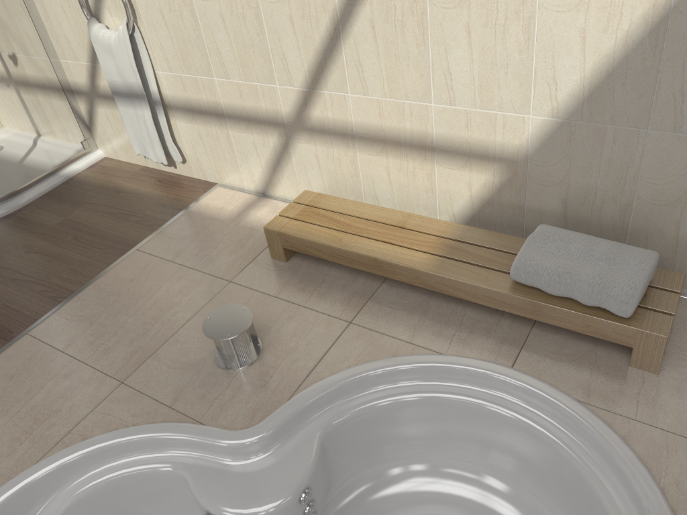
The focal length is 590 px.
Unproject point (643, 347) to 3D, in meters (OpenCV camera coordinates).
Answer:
(0.76, 0.23, 1.51)

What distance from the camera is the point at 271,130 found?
2.27 m

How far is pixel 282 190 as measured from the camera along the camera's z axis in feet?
8.02

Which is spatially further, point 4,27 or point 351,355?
point 4,27

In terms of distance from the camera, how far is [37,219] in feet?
8.62

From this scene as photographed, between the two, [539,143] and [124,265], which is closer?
[539,143]

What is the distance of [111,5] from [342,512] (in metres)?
2.05

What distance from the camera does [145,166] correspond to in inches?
114

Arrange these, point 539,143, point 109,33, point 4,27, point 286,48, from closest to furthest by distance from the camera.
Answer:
1. point 539,143
2. point 286,48
3. point 109,33
4. point 4,27

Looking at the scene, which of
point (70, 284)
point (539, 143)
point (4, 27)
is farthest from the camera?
point (4, 27)

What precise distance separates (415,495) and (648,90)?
4.22 ft

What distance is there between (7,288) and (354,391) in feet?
4.72

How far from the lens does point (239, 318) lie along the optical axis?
1733 millimetres

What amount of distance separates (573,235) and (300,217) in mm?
910

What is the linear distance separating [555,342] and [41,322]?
5.52 feet

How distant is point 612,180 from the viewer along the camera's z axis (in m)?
1.66

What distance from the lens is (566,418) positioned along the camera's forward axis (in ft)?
4.86

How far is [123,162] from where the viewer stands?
9.71 ft

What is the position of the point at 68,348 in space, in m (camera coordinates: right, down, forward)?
(-0.89, 0.29, 1.93)

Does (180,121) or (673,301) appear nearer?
(673,301)

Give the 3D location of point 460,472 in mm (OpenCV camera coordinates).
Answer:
(350, 643, 1778)

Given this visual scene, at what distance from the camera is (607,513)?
1.34 m

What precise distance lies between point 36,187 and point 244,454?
6.28 feet
